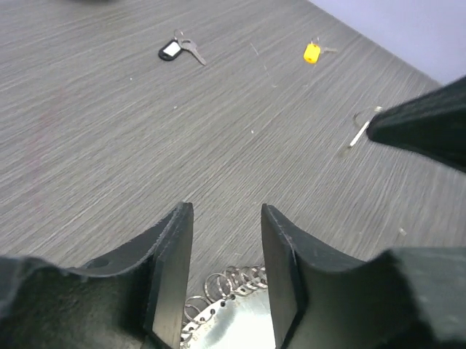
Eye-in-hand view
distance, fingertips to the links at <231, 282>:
0.11 meters
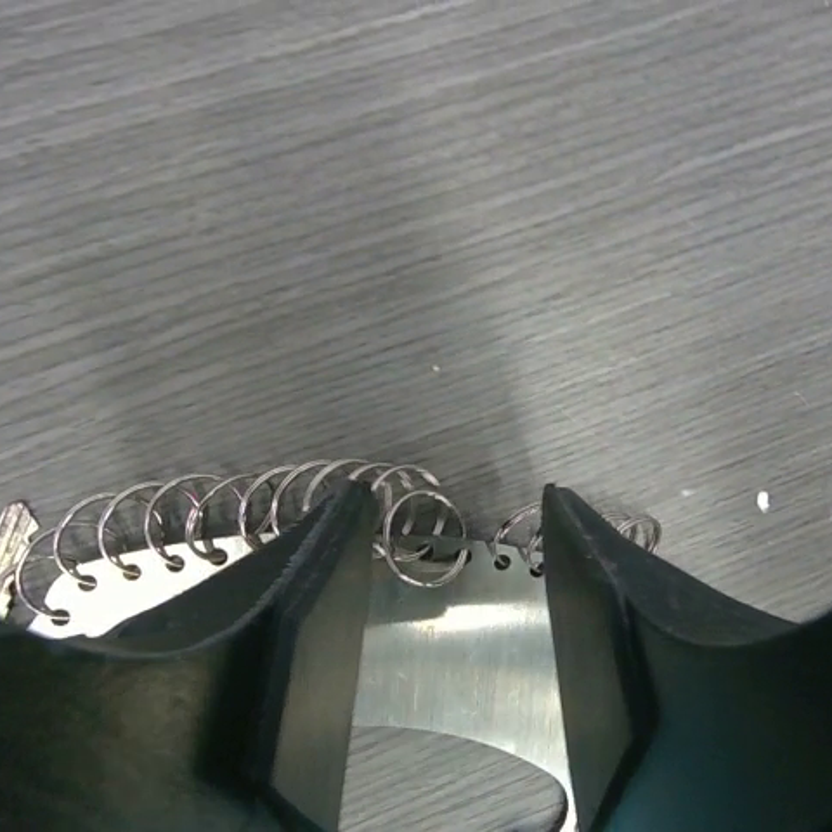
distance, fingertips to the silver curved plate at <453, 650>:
0.05 meters
